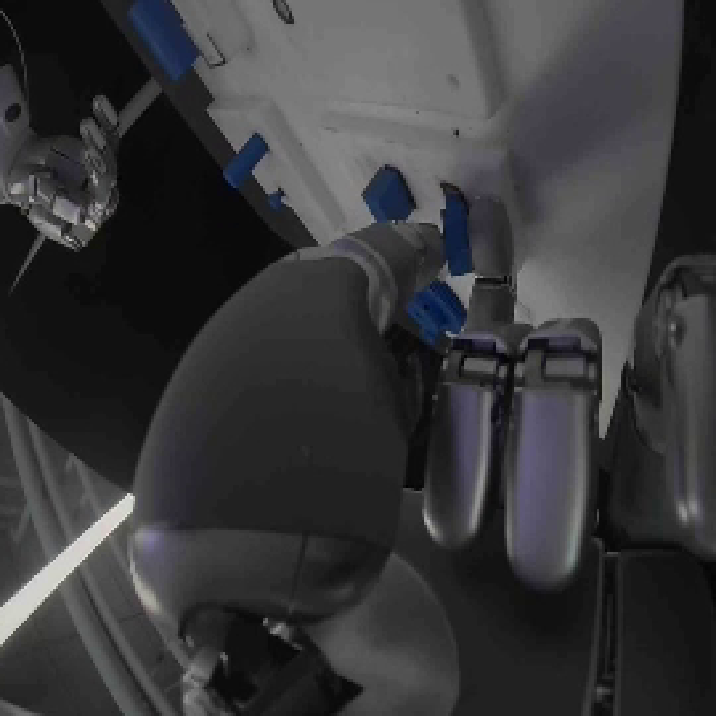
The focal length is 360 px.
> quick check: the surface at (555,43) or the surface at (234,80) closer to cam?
the surface at (555,43)
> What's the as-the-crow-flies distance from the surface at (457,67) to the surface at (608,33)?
1.7 inches
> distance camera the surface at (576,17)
2.2 inches
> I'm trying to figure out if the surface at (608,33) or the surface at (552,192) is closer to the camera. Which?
the surface at (608,33)
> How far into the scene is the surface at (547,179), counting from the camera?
4.0 inches
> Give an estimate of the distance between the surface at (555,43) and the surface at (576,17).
0.4 inches
